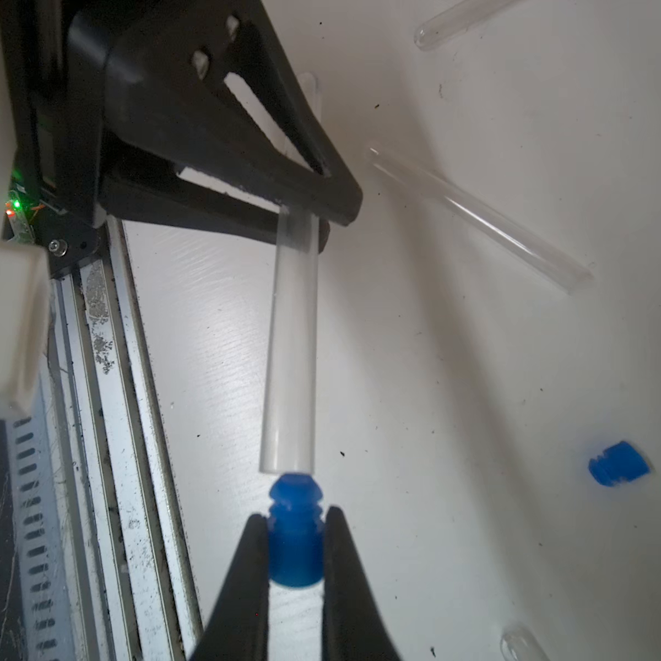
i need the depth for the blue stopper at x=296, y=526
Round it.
Approximately 9 cm
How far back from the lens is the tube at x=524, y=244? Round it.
Approximately 22 cm
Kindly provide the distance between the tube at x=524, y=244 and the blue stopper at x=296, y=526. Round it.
Approximately 21 cm
